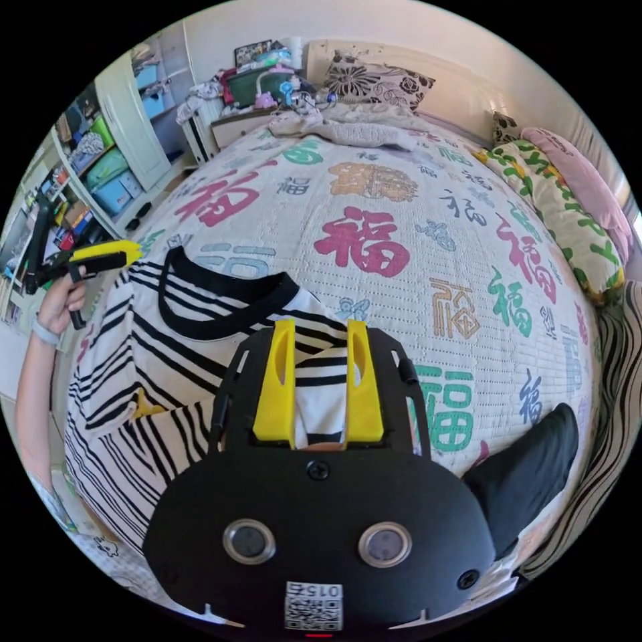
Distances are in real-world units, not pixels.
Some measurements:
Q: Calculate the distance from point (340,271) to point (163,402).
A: Roughly 26.2 cm in a straight line.
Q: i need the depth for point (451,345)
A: Close to 17.8 cm.
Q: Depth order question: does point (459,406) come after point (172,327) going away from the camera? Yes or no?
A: no
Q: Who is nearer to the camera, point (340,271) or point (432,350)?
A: Point (432,350) is closest.
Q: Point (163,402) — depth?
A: That's 16.1 cm.
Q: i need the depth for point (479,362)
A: 16.8 cm from the camera.
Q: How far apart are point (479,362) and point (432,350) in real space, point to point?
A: It comes to 6.8 cm.
